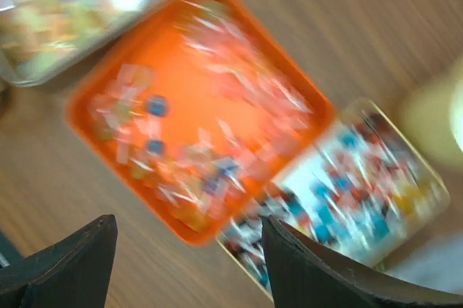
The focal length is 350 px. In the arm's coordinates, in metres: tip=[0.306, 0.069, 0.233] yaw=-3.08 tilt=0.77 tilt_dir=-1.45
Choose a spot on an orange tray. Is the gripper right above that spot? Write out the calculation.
Orange tray: at (153, 44)
Going straight down, the gripper lands at: (200, 176)
Gap right in the picture: about -0.050 m
Gap up in the picture: about 0.136 m
Picture right, in the arm's axes = (cos(yaw), sin(yaw)) = (cos(-3.08), sin(-3.08)) = (-0.998, -0.062)
Picture up, in the arm's axes = (-sin(yaw), cos(yaw)) = (0.062, -0.998)
Move = gap right * picture right + gap up * picture up = -0.050 * (-0.998, -0.062) + 0.136 * (0.062, -0.998) = (0.058, -0.133) m
Goal = tip + move = (0.306, 0.069) + (0.058, -0.133) = (0.364, -0.064) m
Length of the move = sqrt(0.058^2 + (-0.133)^2) = 0.145 m
Lined up (within 0.02 m)? 0.145 >= 0.02, so no
